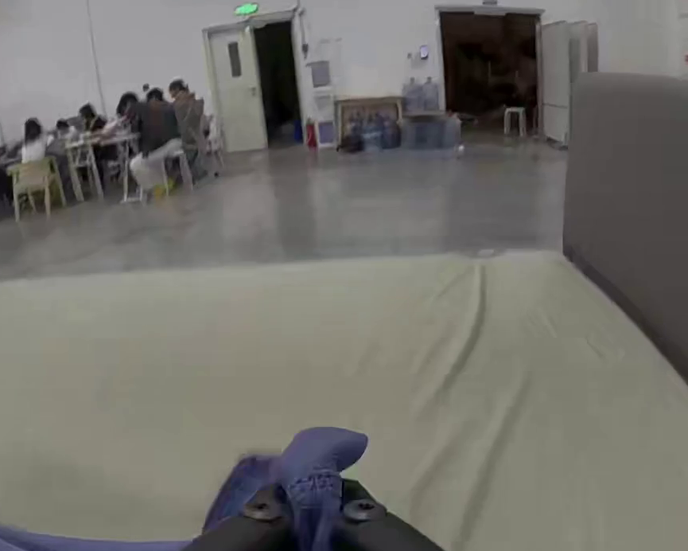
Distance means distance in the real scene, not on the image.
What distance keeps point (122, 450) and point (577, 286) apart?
104.8 cm

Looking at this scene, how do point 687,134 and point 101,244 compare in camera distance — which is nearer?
point 687,134

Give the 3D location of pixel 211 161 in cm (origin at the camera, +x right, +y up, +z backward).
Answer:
(-175.3, 153.4, -572.9)

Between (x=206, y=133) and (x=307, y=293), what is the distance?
4.931 meters

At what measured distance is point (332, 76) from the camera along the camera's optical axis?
251.39 inches

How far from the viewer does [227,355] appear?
87.3cm

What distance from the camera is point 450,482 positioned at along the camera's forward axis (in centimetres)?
55.0

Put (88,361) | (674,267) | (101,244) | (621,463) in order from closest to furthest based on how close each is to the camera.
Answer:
(621,463) → (674,267) → (88,361) → (101,244)

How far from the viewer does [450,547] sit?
1.504 ft

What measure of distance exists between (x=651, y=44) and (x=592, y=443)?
816.5 centimetres

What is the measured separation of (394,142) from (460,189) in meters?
2.275

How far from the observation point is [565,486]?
1.698 ft

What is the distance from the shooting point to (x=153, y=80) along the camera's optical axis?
642.0 centimetres

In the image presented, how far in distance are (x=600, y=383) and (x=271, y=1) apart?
6.920 metres

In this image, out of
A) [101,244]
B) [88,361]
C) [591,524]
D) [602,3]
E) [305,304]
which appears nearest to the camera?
[591,524]

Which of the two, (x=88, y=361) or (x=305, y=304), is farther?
(x=305, y=304)

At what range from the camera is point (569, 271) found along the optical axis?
1110mm

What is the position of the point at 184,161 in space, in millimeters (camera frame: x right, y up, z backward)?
(-1775, 1292, -4750)

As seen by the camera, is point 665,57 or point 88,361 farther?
point 665,57

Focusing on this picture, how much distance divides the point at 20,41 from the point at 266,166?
215.95 inches

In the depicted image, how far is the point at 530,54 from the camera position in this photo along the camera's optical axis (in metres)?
6.400

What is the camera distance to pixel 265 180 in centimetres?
500.8

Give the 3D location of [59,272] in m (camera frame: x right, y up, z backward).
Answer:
(-2.032, 0.030, -2.811)
